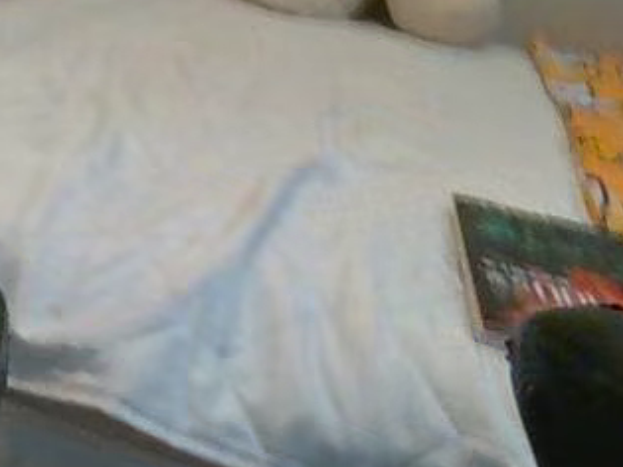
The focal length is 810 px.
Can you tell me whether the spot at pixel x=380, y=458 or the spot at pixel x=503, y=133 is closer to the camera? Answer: Closer: the spot at pixel x=380, y=458
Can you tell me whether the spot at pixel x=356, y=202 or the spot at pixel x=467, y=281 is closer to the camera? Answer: Closer: the spot at pixel x=467, y=281
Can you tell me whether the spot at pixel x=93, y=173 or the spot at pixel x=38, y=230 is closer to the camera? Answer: Closer: the spot at pixel x=38, y=230
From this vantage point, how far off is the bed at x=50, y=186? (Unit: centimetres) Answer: The camera is 58.9 cm from the bed at x=50, y=186.
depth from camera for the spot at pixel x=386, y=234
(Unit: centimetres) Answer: Maybe 64.2 cm.
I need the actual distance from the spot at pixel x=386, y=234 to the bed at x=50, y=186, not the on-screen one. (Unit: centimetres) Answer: ~26.1 cm
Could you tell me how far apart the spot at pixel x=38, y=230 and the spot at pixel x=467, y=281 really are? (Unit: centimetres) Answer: Approximately 30.2 cm.
